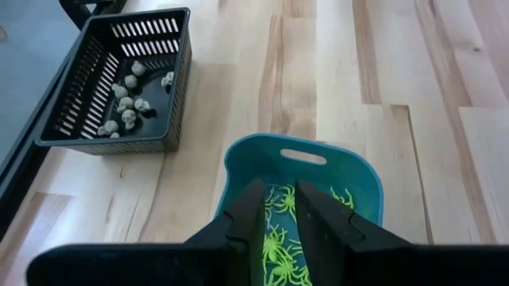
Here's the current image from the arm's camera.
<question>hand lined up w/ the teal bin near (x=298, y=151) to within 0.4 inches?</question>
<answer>No</answer>
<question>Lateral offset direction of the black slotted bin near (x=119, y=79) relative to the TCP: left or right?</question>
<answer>Left</answer>
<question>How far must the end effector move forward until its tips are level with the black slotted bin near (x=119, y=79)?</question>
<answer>~7.9 inches</answer>
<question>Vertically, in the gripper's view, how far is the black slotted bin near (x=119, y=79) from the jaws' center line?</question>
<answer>Up by 1.0 inches</answer>
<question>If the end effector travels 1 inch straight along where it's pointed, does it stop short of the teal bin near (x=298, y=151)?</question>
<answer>Yes</answer>
